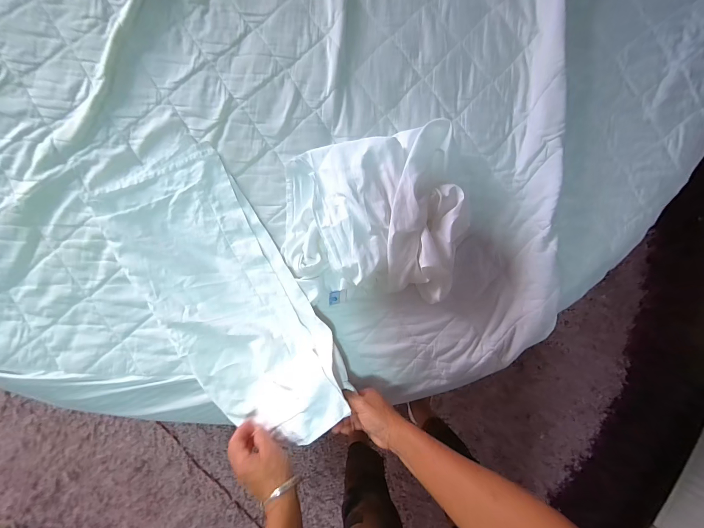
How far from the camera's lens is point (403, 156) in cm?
54.4

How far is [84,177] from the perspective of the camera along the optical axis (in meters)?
0.539

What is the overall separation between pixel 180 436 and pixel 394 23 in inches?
50.95

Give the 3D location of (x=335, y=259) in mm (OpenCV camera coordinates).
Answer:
(-30, -8, 546)

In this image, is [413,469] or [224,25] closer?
[413,469]

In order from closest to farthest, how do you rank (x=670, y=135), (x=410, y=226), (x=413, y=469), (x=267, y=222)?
(x=413, y=469) → (x=410, y=226) → (x=267, y=222) → (x=670, y=135)

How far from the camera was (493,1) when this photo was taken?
614mm

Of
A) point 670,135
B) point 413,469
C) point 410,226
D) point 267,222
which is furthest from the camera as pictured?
point 670,135

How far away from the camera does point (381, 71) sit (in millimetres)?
588

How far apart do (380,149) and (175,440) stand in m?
1.116

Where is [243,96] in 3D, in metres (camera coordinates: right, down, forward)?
(-0.199, -0.308, 0.566)

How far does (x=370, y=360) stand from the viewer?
0.572 meters

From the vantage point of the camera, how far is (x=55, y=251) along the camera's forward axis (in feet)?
1.758

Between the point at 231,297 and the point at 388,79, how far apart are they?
503mm

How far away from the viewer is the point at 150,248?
20.80 inches

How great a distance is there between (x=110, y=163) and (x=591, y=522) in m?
1.689

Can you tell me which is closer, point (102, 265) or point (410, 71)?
point (102, 265)

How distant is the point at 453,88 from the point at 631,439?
1288mm

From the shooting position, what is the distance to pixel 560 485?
1.074 m

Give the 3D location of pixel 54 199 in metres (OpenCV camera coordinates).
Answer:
(-0.509, -0.111, 0.529)

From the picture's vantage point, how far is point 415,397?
606 mm

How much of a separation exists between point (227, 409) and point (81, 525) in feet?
3.287

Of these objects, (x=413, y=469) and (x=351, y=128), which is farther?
(x=351, y=128)
